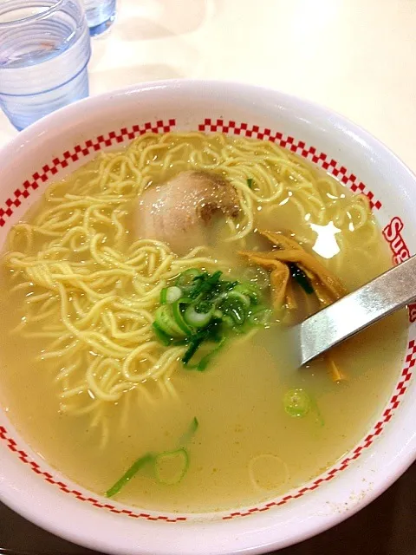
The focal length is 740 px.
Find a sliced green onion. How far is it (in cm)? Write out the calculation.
Location: (130, 473)
Opposite edges: (106, 496), (151, 453)
Apparent span = √((151 - 106)² + (496 - 453)²) = 62 px
Real span ≈ 2.5 cm
Depth = focal length · real span / apparent span = 740 · 2.5 / 62 = 29.8 cm
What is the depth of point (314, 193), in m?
0.379
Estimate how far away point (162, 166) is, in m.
0.392
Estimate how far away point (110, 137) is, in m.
0.382
